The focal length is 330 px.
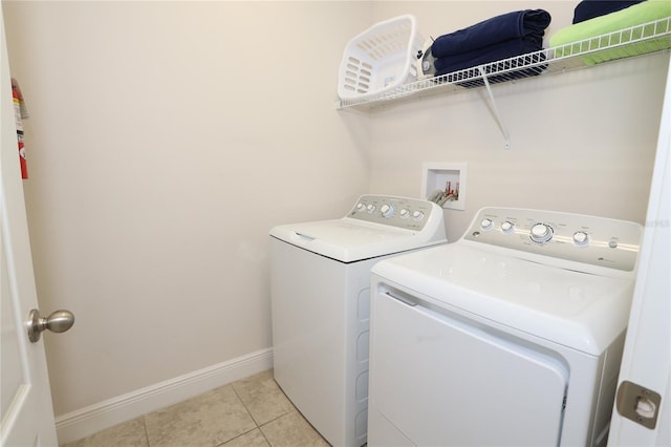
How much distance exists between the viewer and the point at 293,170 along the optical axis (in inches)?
74.7

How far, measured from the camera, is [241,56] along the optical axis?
5.44 ft

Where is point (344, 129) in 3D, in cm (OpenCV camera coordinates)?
(6, -59, 207)

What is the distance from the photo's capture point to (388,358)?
1089 millimetres

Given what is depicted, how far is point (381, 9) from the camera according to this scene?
2.07 m

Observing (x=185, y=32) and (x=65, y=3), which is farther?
(x=185, y=32)

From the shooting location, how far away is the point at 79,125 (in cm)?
133

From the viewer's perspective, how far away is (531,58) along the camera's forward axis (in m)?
1.22

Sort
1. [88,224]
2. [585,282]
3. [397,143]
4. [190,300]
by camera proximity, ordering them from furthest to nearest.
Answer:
[397,143] → [190,300] → [88,224] → [585,282]

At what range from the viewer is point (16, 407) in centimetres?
58

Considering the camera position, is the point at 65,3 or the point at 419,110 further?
the point at 419,110

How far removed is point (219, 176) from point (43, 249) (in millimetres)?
758

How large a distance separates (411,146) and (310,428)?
61.7 inches

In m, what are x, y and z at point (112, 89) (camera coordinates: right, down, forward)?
(-0.94, -0.56, 1.38)

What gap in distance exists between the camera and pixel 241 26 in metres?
1.64

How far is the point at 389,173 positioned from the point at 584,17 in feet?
3.80

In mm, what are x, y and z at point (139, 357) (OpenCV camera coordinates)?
(-940, 642, 1577)

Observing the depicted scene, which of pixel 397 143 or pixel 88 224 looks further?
pixel 397 143

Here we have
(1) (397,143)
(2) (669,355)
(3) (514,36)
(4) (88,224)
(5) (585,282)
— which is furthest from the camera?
(1) (397,143)

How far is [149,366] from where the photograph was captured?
1.61m

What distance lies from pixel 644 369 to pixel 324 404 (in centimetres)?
123

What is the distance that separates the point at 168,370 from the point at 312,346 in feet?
2.63

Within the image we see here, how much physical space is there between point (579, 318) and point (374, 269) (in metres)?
0.58
